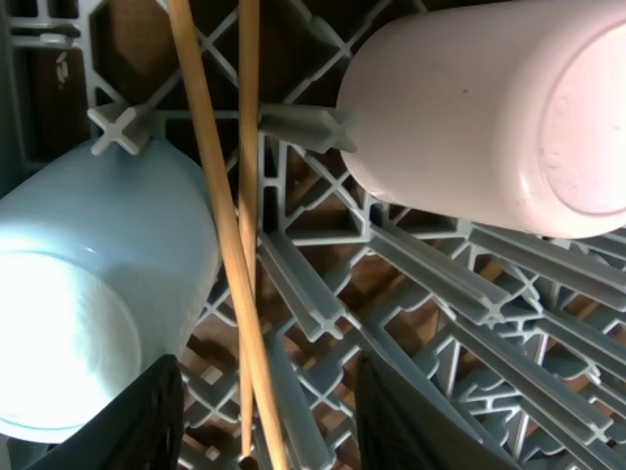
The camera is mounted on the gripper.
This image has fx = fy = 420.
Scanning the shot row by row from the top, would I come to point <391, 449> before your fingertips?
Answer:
No.
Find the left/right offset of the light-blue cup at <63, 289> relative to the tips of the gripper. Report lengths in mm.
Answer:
40 mm to the left.
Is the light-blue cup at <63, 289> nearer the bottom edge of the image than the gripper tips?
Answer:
No.
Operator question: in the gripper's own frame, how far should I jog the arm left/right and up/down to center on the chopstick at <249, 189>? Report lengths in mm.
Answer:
4 mm to the left; 22 mm up.
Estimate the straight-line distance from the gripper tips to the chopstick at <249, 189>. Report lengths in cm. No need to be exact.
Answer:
Approximately 8 cm.
